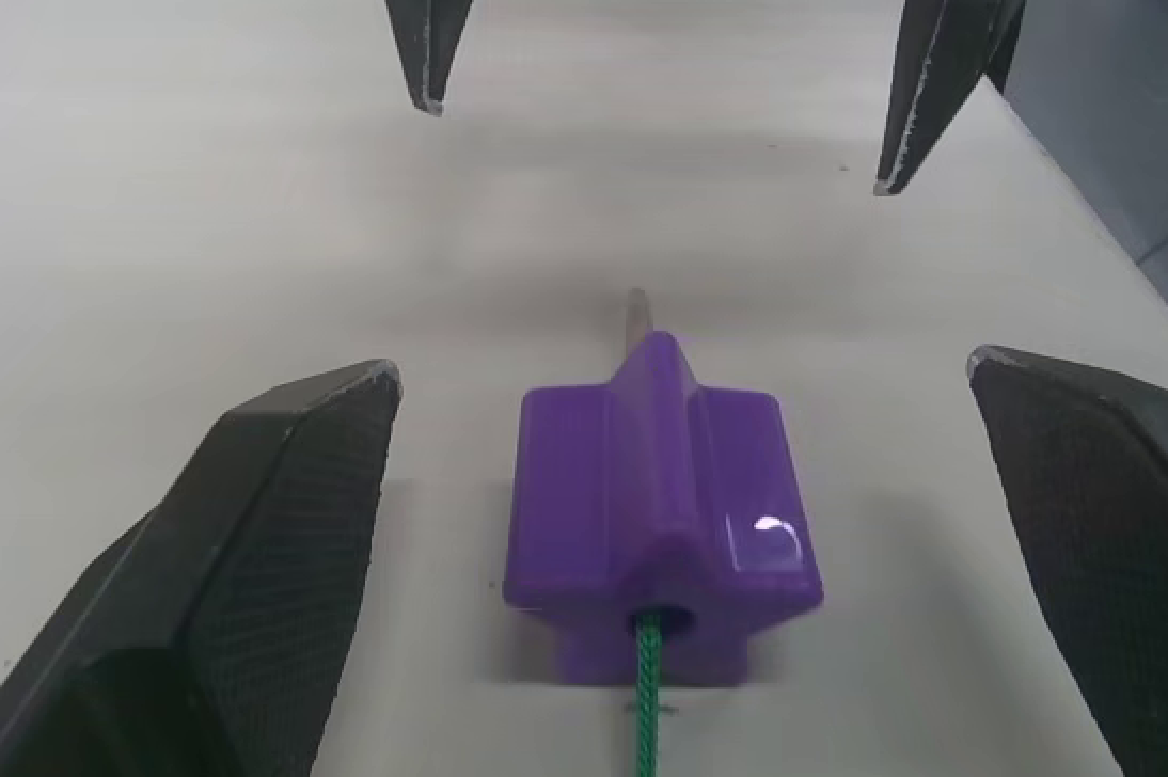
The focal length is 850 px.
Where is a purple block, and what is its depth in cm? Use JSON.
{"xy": [656, 500], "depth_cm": 8.5}
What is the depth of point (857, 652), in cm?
9.9
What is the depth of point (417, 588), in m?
0.105
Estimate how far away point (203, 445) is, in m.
0.070
